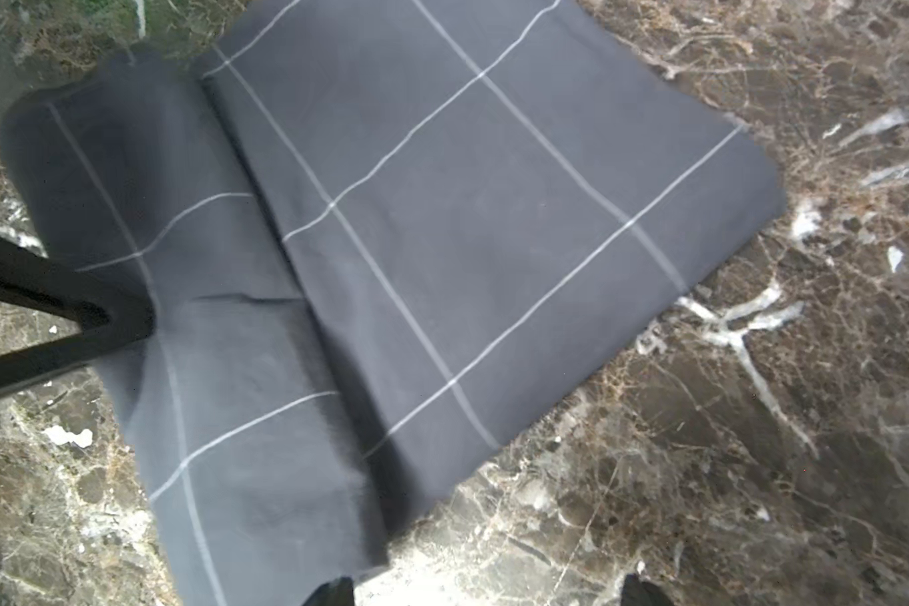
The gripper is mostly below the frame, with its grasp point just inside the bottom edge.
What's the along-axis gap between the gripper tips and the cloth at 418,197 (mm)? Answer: 133
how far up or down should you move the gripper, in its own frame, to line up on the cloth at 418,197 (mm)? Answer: up by 53
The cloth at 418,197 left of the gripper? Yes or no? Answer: Yes
